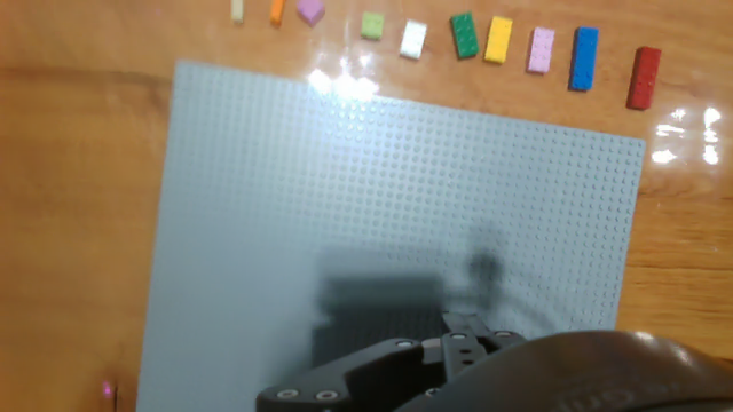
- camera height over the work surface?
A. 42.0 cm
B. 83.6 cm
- A
